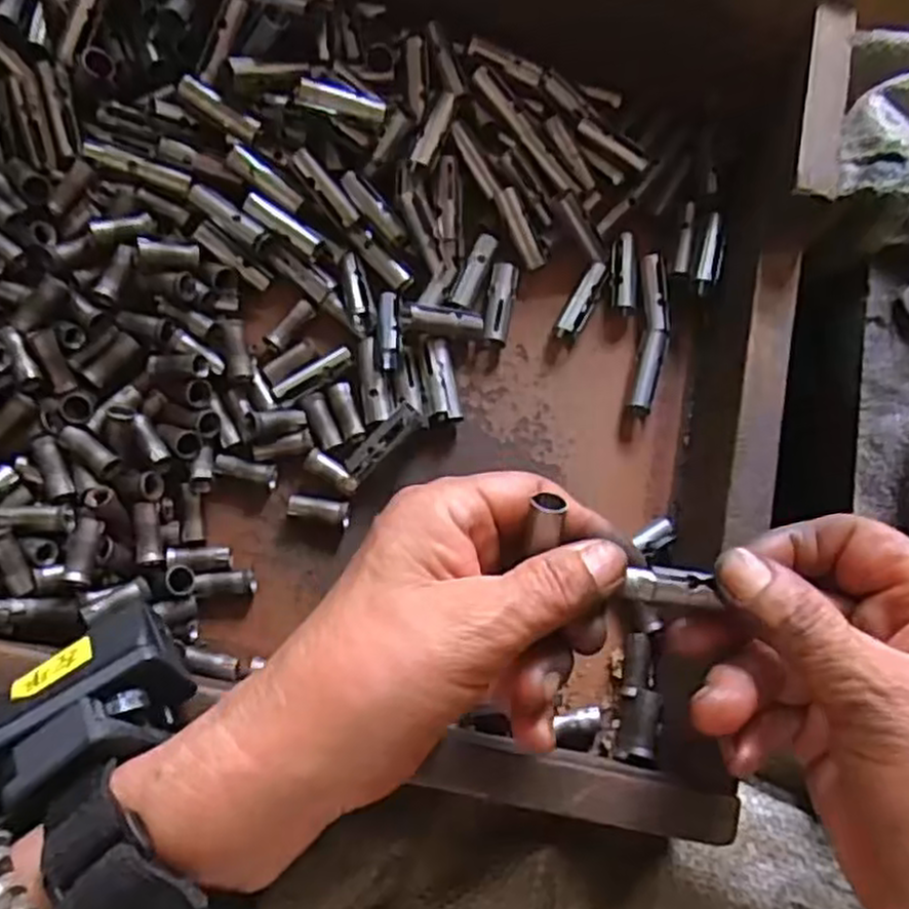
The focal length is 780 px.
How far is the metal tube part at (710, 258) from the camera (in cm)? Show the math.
Endpoints: (719, 212), (702, 295)
Physical span ≈ 3.8 cm
Span in pixels = sqrt((719 - 702)^2 + (295 - 212)^2) = 85 px
Distance from the camera = focal length * physical span / span in pixels = 780 * 3.8 / 85 = 34.9 cm
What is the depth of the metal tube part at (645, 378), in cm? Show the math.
Endpoints: (657, 330), (636, 415)
Physical span ≈ 3.9 cm
Span in pixels = sqrt((657 - 636)^2 + (415 - 330)^2) = 88 px
Distance from the camera = focal length * physical span / span in pixels = 780 * 3.9 / 88 = 34.6 cm
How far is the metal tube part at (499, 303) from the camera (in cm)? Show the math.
Endpoints: (508, 262), (491, 343)
Physical span ≈ 3.7 cm
Span in pixels = sqrt((508 - 491)^2 + (343 - 262)^2) = 83 px
Distance from the camera = focal length * physical span / span in pixels = 780 * 3.7 / 83 = 34.8 cm
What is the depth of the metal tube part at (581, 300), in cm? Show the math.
Endpoints: (605, 262), (561, 338)
Physical span ≈ 3.9 cm
Span in pixels = sqrt((605 - 561)^2 + (338 - 262)^2) = 88 px
Distance from the camera = focal length * physical span / span in pixels = 780 * 3.9 / 88 = 34.6 cm
